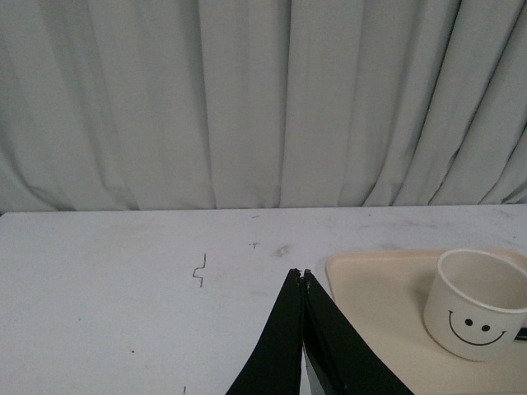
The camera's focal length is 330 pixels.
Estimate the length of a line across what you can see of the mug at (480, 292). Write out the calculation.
Physical size ≈ 11.5 cm
Opposite edges: (462, 357), (492, 254)
Size in the image = √((492 − 462)² + (357 − 254)²) = 107 px
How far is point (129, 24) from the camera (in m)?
0.418
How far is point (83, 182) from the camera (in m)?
0.562
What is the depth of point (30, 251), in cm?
52.0
